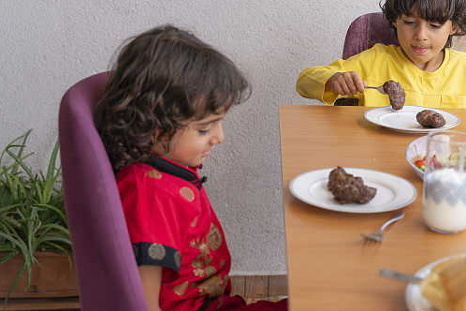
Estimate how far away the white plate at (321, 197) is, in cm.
130.0
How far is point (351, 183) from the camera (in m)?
1.23
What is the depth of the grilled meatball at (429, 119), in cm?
174.1
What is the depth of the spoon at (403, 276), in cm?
93.8
